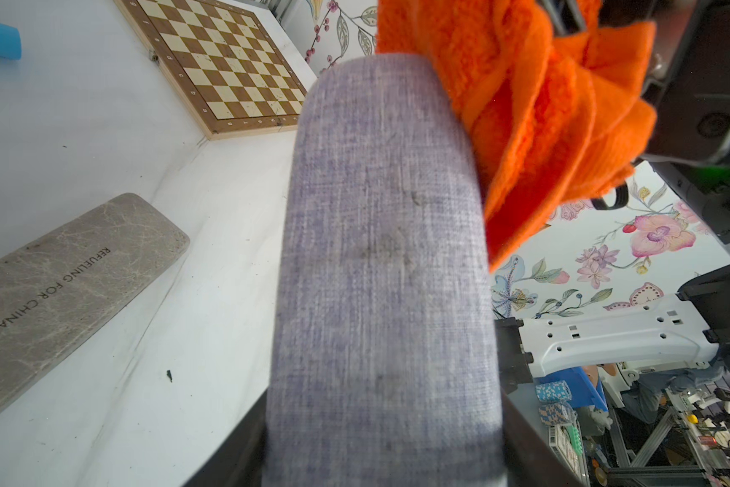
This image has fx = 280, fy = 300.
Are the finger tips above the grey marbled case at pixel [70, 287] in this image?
No
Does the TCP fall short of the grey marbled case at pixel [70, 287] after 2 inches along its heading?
Yes
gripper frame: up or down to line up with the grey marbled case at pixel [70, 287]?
Down
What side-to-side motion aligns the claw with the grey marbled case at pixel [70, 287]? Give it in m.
Left by 0.216 meters
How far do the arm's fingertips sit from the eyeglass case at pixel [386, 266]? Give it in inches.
1.9 inches
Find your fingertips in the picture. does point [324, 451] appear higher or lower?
Lower
